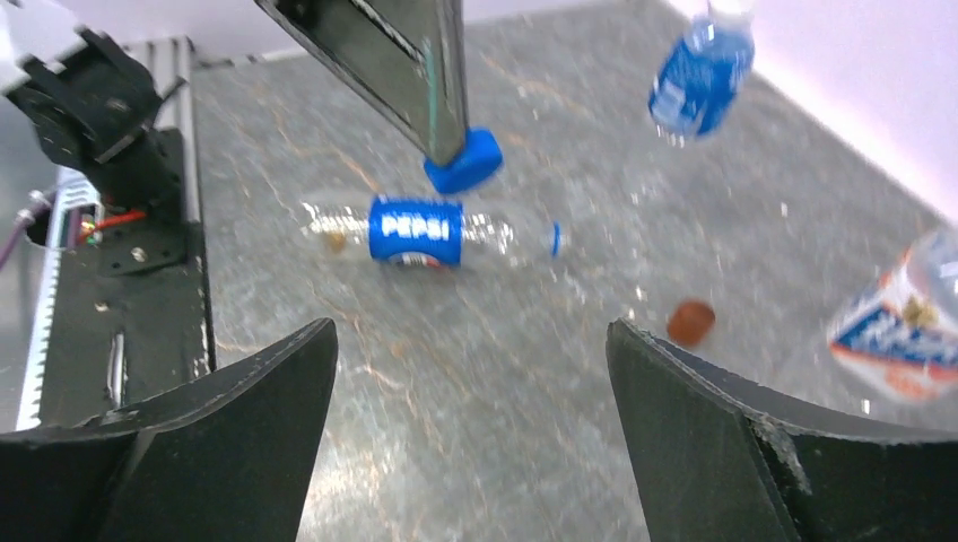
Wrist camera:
Suppose you skip the blue cap near (453, 177) except when it is nearer the camera than the bottle near (706, 67). Do you skip the blue cap near (453, 177)?
=> No.
If you rotated the image a half turn, which side of the blue cap near (453, 177) would the bottle near (706, 67) be on, left or right?
=> Left.
Would it be correct to say the bottle near (706, 67) sits farther from the lens than the blue cap near (453, 177)?
=> Yes.
After a quarter turn clockwise, is the bottle near (706, 67) above or below the blue cap near (453, 177)?
=> Below.
